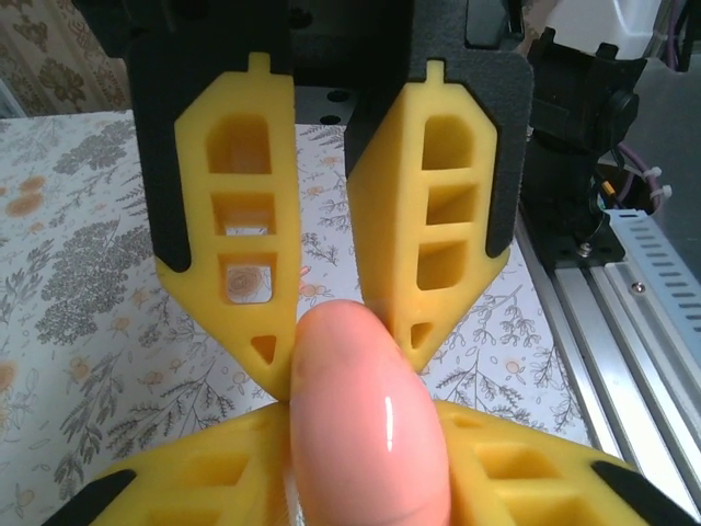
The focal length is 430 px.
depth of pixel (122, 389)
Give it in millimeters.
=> 320 mm
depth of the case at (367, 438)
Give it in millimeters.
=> 56 mm
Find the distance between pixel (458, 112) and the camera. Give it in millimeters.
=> 80 mm
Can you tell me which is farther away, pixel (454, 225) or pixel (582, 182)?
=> pixel (582, 182)
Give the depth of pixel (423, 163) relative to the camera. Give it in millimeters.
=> 91 mm
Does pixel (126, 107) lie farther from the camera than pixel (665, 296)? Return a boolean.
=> true
